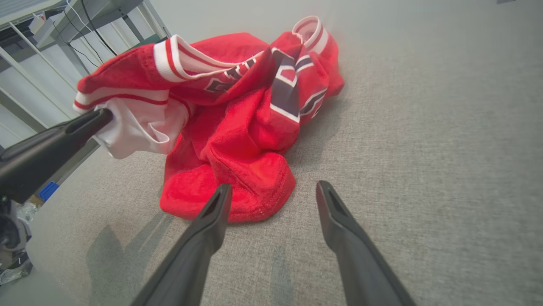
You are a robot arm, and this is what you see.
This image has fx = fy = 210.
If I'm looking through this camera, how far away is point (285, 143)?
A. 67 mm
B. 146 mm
B. 146 mm
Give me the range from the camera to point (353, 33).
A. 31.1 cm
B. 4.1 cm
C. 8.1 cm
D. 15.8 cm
A. 31.1 cm
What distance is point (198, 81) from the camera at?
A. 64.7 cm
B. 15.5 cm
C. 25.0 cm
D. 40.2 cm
B. 15.5 cm
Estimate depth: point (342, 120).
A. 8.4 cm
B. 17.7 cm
B. 17.7 cm
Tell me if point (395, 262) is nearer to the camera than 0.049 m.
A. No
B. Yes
A. No
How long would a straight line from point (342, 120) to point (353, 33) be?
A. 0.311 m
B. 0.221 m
B. 0.221 m
